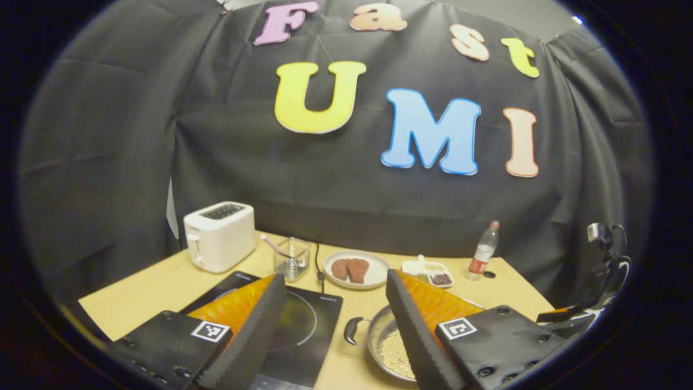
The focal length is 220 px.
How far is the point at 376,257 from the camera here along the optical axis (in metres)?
0.72

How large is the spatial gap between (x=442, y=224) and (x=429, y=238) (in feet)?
0.26

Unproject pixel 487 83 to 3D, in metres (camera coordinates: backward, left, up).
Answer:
(-0.640, -0.610, 0.514)

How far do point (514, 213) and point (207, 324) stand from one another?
1.02 meters

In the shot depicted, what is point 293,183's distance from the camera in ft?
2.65

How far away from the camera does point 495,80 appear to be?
2.067ft

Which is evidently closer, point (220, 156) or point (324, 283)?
point (324, 283)

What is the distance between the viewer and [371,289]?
1.834 feet

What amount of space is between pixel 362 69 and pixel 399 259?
83.5 centimetres

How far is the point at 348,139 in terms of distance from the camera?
0.75 m

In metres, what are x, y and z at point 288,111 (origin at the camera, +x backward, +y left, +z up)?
(-0.752, 0.223, 0.369)

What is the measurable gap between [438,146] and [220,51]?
1154 mm

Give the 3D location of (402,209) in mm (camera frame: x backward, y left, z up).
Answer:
(-771, -207, -63)

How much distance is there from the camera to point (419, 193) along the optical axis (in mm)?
753

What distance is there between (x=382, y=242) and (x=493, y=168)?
0.56m

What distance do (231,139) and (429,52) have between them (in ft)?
3.09

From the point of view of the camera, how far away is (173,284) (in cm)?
38.9

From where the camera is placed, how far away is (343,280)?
583 millimetres

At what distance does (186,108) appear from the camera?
2.549ft

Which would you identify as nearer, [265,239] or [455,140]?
[265,239]
